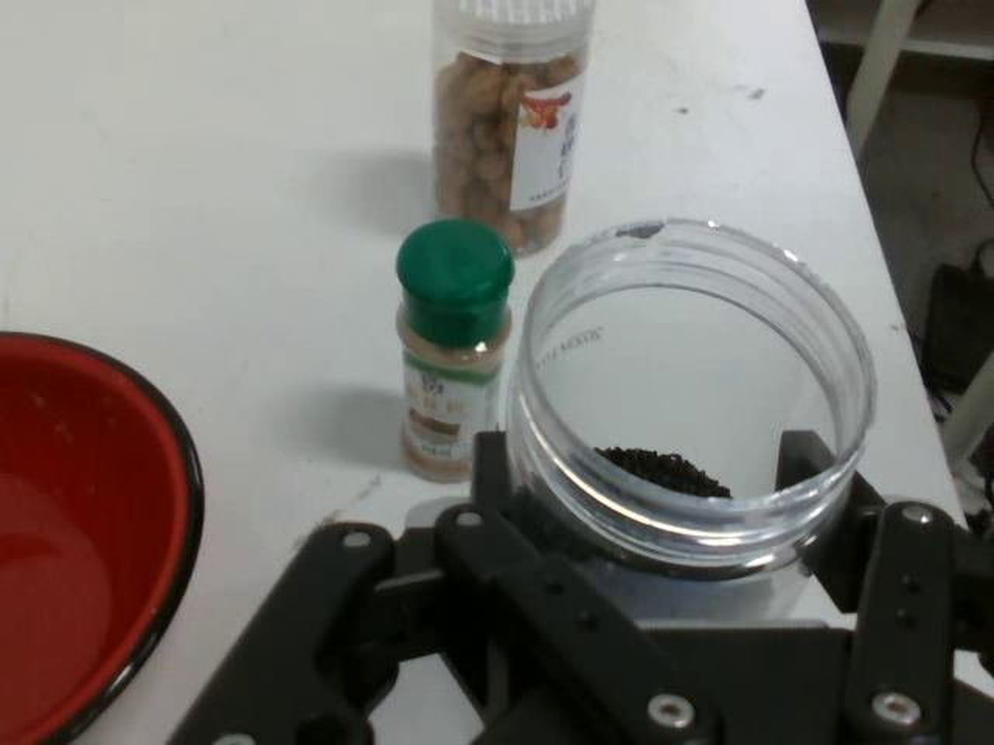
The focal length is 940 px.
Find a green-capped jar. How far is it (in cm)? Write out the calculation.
Position in the image: (454, 263)
Endpoints: (404, 351), (502, 351)
Apparent size = 502 - 404 = 98 px
Physical size ≈ 3.2 cm
Depth = focal length · physical size / apparent size = 940 · 3.2 / 98 = 30.7 cm
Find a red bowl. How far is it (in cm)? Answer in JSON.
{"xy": [101, 488], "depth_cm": 31.9}
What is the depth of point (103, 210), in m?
0.44
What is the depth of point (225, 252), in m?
0.43
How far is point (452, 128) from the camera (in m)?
0.39
